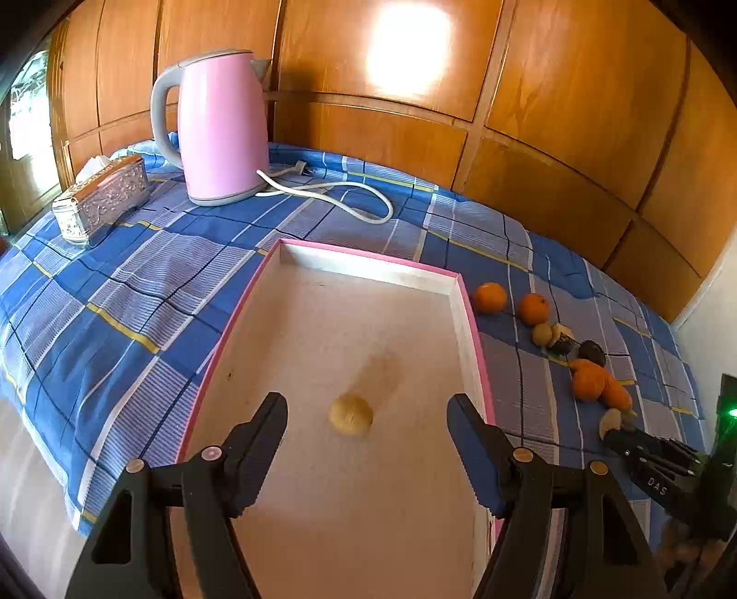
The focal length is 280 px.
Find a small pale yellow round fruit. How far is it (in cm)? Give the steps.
Position in the image: (351, 415)
Opposite edges: (330, 407), (372, 422)
Span in the image = sqrt((372 - 330)^2 + (422 - 407)^2) = 45 px
Physical span: about 2.9 cm
Depth = focal length * physical span / span in the image = 280 * 2.9 / 45 = 18.0 cm
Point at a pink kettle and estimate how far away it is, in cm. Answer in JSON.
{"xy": [221, 129], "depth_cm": 28.6}
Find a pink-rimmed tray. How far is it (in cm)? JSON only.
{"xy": [369, 258], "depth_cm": 27.1}
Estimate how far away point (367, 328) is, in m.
0.244
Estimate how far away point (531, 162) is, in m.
0.385
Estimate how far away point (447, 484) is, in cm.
16.4
